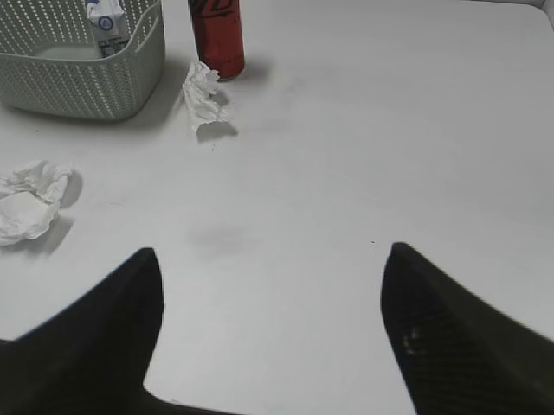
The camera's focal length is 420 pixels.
how far to strafe and how far to raise or lower to aim at the milk at (108, 21)
Give it in cm. Round it.
17 cm left and 5 cm up.
How far ahead of the fingertips, in the direction they point, is the milk at (108, 21)? Give it in cm. Round it.
40 cm.
Is the basket at (82, 60) inside 60 cm of the manipulator's finger tips? Yes or no?
Yes.
